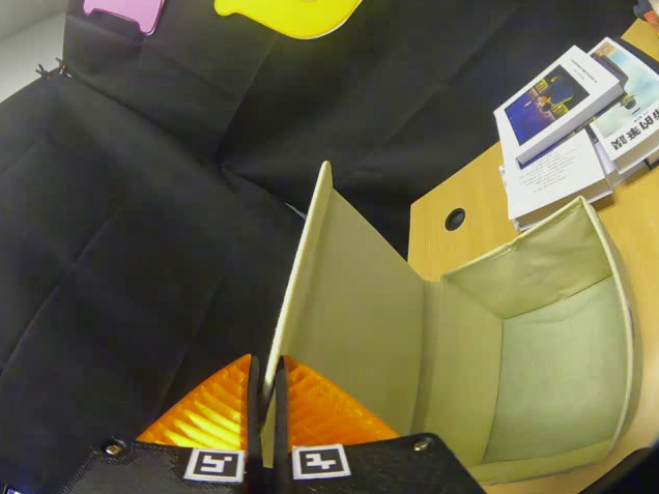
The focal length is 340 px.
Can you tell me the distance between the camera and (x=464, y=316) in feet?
1.19

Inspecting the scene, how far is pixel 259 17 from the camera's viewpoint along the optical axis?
60.4 cm

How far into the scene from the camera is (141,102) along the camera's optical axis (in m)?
0.88

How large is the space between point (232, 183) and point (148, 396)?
0.73 metres

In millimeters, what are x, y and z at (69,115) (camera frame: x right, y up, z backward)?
(-805, 475, -766)

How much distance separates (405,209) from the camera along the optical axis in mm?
994

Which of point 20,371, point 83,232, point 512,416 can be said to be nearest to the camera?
point 512,416

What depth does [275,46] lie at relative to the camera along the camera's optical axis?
0.67 metres

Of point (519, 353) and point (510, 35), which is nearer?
point (519, 353)

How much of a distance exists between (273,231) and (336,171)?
0.905 feet

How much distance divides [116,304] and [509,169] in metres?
0.85

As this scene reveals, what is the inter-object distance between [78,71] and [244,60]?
0.70 metres

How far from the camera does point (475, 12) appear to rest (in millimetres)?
488

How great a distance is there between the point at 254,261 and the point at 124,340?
0.42m

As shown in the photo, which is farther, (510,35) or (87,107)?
(87,107)

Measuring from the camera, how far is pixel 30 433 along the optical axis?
0.40 m

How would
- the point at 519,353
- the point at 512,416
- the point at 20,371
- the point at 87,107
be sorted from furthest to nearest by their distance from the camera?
the point at 87,107, the point at 20,371, the point at 519,353, the point at 512,416

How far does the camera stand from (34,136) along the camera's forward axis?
67.3 centimetres

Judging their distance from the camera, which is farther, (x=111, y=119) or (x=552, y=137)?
(x=111, y=119)

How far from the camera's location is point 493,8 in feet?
1.52

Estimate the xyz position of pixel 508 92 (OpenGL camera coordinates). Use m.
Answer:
(0.424, 0.378, -0.618)

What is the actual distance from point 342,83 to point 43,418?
3.672 ft

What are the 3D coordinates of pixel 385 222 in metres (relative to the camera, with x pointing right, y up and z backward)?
(0.179, 0.087, -1.058)
